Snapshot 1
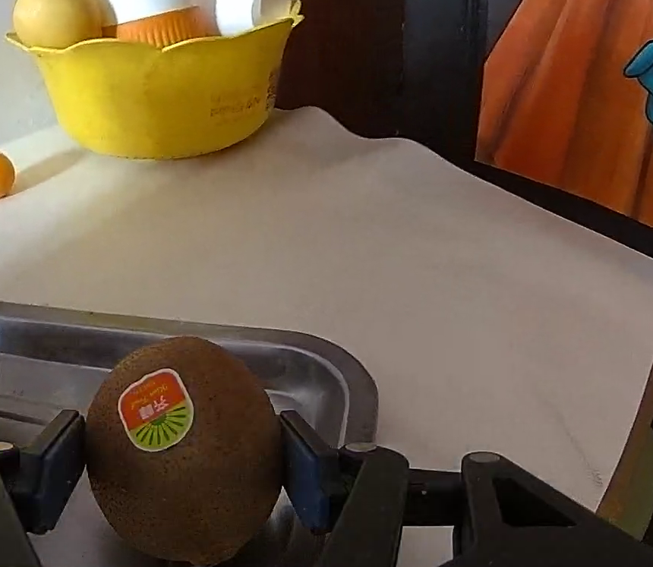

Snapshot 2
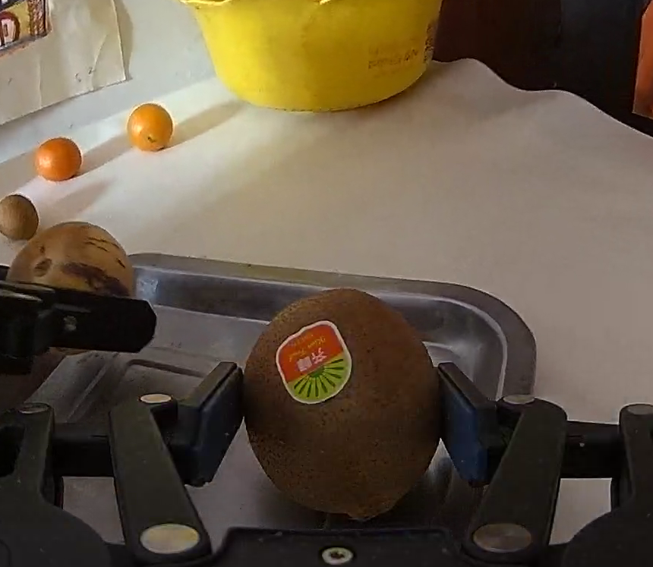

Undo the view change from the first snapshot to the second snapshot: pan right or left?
right
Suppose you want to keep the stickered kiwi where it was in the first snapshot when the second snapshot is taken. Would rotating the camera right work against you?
no
